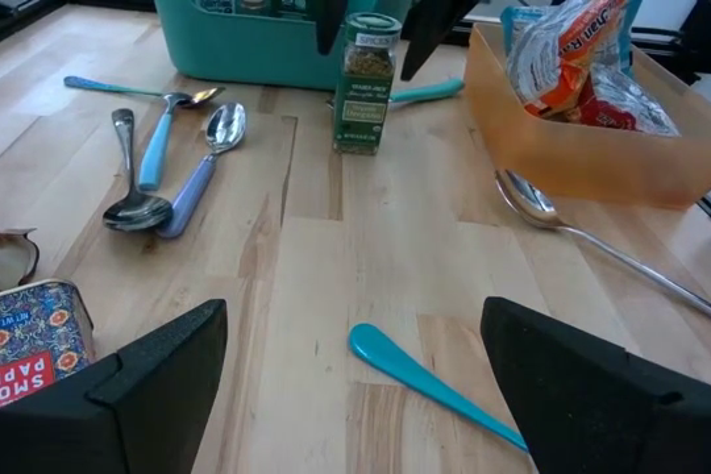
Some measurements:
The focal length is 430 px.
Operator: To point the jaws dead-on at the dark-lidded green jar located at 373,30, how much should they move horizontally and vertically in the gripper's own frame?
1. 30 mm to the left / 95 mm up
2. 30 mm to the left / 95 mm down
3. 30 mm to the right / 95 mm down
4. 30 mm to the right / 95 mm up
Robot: 4.
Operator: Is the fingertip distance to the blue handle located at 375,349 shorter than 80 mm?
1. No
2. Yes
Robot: 1.
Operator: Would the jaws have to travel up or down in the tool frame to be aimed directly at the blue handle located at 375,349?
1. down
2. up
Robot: 1.
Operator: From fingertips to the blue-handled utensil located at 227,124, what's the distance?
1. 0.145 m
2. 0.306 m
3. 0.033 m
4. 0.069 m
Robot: 2.
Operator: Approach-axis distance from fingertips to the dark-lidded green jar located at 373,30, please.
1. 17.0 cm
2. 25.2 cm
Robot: 2.
